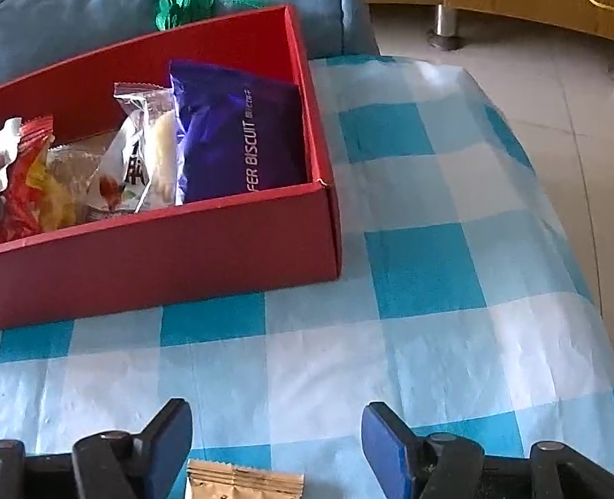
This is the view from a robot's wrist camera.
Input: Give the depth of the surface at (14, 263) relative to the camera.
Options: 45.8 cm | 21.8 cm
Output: 21.8 cm
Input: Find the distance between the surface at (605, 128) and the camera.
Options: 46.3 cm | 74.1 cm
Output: 74.1 cm
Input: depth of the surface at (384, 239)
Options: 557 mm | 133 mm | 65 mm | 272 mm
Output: 272 mm
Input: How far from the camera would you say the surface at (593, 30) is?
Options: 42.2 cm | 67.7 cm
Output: 67.7 cm
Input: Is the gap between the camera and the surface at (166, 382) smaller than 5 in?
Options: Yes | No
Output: No
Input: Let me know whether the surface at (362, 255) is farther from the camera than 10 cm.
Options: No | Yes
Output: Yes
